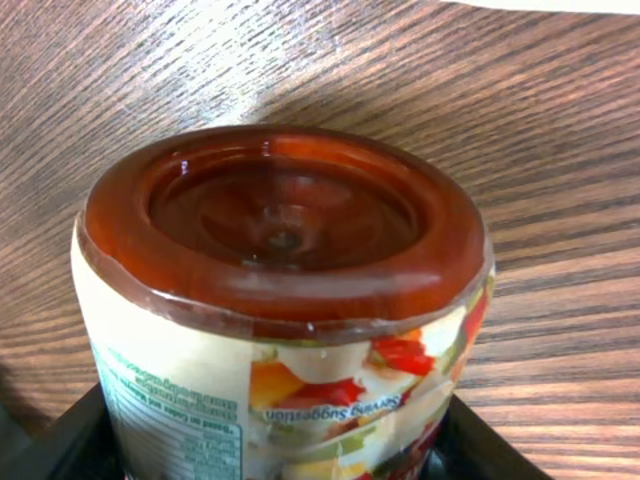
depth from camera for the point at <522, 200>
9.6 centimetres.
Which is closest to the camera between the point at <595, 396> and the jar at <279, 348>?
The jar at <279, 348>.
